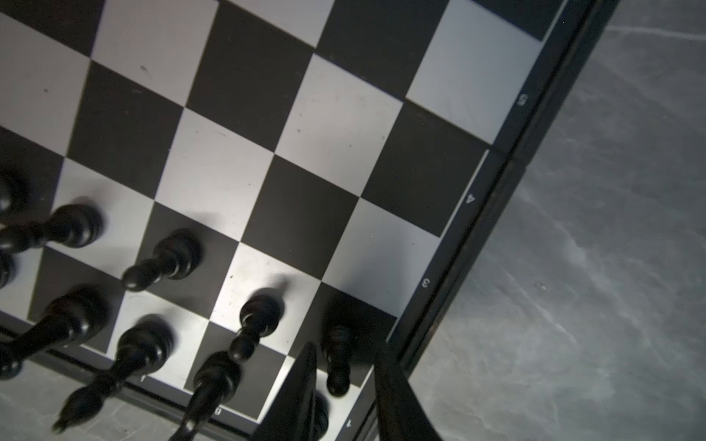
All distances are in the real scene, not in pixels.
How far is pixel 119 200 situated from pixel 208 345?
0.066m

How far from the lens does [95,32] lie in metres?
0.087

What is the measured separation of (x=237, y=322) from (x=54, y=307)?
0.227ft

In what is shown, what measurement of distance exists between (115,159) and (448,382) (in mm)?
180

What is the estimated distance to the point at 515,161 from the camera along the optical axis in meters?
0.092

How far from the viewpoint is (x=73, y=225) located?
92 mm

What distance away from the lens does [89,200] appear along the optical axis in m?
0.097

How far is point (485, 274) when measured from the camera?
12.2 cm

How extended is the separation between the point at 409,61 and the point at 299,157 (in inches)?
2.00

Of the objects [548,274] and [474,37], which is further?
[548,274]

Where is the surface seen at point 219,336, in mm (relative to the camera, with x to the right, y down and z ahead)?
(-53, 49, 105)

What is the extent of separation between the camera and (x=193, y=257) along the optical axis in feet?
0.320

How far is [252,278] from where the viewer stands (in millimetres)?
101

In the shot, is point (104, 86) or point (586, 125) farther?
point (586, 125)

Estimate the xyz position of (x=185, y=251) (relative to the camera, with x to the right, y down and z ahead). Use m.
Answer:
(-0.062, 0.014, 0.096)

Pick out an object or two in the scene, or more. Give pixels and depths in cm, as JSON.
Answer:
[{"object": "small black plastic pawn", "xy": [338, 335], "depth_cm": 10.0}, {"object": "black plastic chessmen", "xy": [168, 255], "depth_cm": 9.4}]

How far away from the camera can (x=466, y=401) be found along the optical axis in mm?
133
